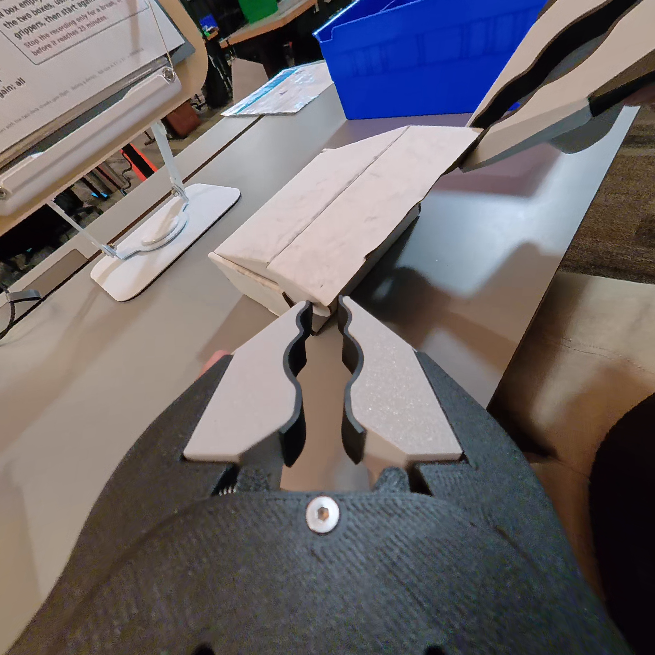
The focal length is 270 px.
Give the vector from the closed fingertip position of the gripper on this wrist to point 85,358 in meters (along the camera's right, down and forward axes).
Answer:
(-0.269, 0.049, 0.153)

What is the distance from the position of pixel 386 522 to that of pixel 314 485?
12.4 centimetres

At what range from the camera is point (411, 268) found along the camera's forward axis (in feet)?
0.730

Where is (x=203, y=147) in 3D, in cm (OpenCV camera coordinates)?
(-26.9, -38.9, 59.4)

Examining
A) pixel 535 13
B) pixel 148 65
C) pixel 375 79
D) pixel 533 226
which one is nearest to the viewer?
pixel 533 226

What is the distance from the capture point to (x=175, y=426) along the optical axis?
0.070 meters

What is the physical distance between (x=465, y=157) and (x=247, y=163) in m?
0.393

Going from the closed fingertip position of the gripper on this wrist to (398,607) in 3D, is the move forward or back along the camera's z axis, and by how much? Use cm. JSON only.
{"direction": "back", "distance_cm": 11.3}

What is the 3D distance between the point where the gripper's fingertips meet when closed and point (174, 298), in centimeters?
23.6

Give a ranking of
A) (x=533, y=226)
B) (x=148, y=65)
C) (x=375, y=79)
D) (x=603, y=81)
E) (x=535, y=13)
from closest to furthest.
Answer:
(x=603, y=81), (x=533, y=226), (x=535, y=13), (x=148, y=65), (x=375, y=79)

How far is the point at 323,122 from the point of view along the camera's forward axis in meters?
0.450

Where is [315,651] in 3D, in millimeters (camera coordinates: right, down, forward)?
(-2, 43, 37)

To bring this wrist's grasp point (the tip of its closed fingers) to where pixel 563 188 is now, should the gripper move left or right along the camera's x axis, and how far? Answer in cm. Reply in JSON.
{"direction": "right", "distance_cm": 18.4}

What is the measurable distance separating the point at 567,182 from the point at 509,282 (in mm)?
110

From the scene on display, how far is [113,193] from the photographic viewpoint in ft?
10.877

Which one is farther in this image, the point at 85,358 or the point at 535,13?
the point at 85,358

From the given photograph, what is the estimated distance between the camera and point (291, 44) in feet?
7.197

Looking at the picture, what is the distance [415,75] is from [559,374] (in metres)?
0.353

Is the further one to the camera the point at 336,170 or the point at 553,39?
the point at 336,170

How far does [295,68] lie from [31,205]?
2.431 feet

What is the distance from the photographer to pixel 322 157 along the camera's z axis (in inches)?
9.31

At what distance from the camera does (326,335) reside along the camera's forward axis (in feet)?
0.702

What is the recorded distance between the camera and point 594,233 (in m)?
0.976

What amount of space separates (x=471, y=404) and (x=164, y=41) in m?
0.429

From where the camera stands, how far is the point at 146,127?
29.0 cm

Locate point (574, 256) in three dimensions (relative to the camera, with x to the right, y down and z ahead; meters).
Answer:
(0.858, -0.248, 0.954)

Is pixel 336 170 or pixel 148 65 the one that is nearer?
pixel 336 170
